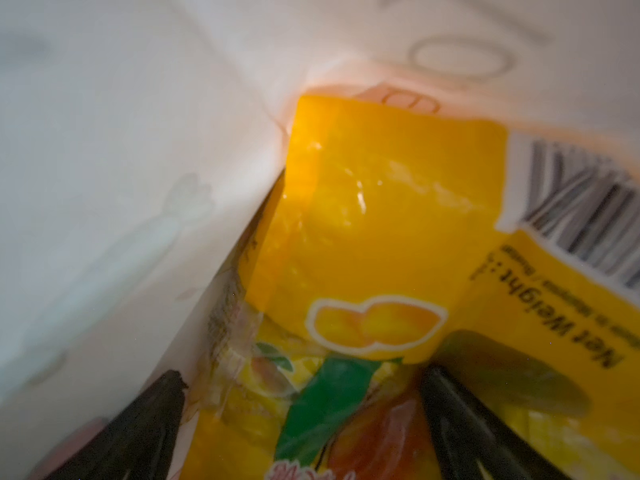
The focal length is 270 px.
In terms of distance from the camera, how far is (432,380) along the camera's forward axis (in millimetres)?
92

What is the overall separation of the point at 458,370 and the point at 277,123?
91mm

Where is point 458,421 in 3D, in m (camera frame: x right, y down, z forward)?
(0.038, 0.047, 0.079)

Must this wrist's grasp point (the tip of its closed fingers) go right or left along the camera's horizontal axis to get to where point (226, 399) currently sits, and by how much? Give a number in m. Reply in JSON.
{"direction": "left", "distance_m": 0.026}

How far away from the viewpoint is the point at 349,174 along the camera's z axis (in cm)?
6.8

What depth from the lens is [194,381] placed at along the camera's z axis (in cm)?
10.5

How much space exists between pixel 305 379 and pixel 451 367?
48 mm

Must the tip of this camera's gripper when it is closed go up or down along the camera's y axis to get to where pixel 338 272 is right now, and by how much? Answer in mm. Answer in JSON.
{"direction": "up", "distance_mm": 38}

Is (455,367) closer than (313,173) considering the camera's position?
No

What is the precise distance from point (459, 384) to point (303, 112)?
8.6 centimetres

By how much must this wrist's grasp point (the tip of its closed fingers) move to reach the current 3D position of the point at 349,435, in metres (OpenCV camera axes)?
(0.018, 0.019, 0.004)

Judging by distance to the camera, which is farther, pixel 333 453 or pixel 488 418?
pixel 333 453

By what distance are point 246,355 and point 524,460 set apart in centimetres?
7.4

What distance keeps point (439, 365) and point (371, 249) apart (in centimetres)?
5.0

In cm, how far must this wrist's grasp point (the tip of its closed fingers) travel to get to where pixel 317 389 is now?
0.8

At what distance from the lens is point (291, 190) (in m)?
0.071

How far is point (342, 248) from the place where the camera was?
73mm

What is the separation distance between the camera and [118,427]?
67mm

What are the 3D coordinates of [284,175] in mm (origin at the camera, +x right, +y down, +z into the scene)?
(-11, -18, 76)

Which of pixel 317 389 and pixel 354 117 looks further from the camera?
pixel 317 389

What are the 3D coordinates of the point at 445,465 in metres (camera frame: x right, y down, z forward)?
(0.038, 0.064, 0.088)

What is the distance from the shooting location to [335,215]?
0.229 ft

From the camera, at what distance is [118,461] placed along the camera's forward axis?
62 millimetres

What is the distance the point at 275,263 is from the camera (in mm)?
78

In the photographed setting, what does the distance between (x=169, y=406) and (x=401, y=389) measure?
7.7 centimetres
